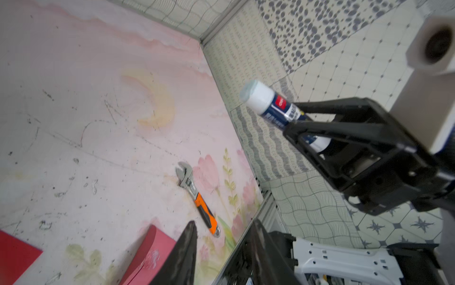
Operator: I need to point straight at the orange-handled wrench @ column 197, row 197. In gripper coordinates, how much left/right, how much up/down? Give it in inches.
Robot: 2.7 in to the left, 8.6 in down
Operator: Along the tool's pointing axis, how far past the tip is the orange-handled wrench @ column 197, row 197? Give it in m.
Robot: 0.235 m
